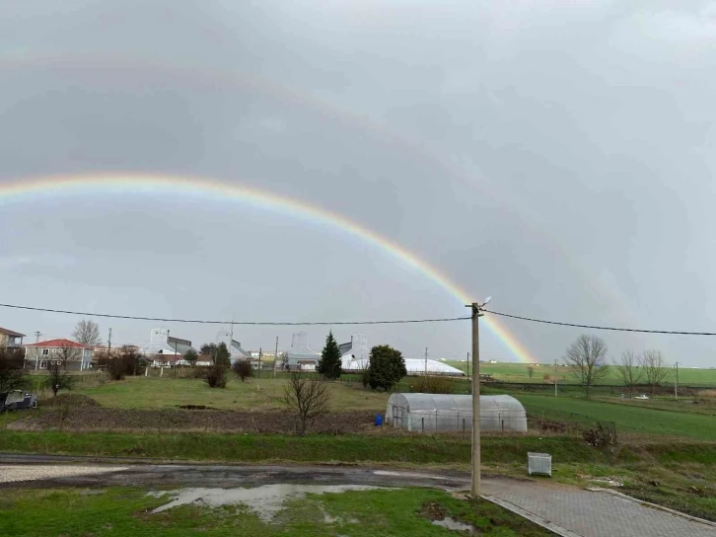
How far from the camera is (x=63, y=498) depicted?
17609 mm

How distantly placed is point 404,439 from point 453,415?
5421mm

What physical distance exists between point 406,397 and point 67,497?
24.7 meters

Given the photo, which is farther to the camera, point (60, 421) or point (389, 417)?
point (389, 417)

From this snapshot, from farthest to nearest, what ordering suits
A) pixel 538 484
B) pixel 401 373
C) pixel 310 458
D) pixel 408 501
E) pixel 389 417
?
pixel 401 373, pixel 389 417, pixel 310 458, pixel 538 484, pixel 408 501

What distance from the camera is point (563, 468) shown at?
28656 mm

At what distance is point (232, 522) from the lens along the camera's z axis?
1497cm

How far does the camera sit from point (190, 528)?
1404 centimetres

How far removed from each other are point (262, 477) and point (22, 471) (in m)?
11.0

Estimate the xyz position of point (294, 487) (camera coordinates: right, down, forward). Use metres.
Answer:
(-2.68, 9.19, 21.48)

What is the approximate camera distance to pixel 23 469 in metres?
24.0

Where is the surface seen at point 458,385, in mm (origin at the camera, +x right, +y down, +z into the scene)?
(15541, 18144, 79250)

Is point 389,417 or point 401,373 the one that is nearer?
point 389,417

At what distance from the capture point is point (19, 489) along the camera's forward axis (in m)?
19.4

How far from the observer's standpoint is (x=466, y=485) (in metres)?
23.6

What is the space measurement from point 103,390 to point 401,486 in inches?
1984

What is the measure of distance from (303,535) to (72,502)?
28.2 feet

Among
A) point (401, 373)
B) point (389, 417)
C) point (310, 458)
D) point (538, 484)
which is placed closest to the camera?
point (538, 484)

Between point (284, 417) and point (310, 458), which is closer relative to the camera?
point (310, 458)

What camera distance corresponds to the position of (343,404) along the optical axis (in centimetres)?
5488

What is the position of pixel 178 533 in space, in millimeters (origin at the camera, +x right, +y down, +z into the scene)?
(-4710, 6930, 13359)

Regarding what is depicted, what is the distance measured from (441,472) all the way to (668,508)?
11382mm

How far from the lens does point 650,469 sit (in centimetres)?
3103
